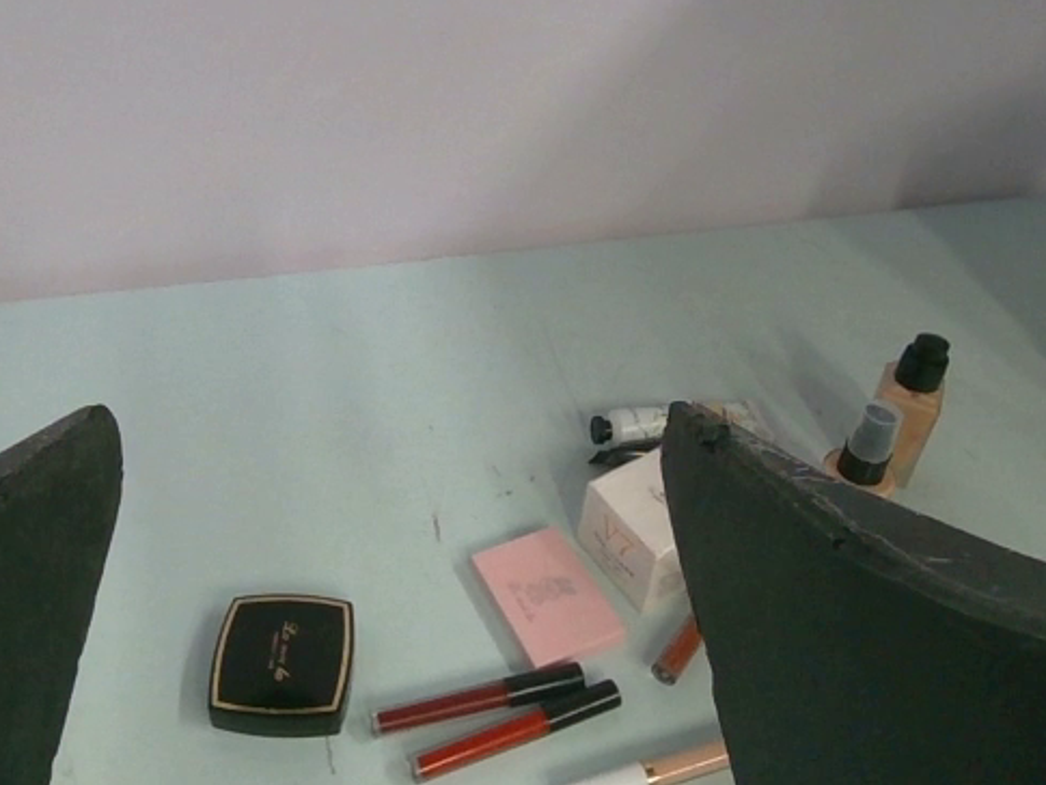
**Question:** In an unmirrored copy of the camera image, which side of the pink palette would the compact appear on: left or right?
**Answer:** left

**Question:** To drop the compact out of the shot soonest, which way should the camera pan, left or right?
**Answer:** right

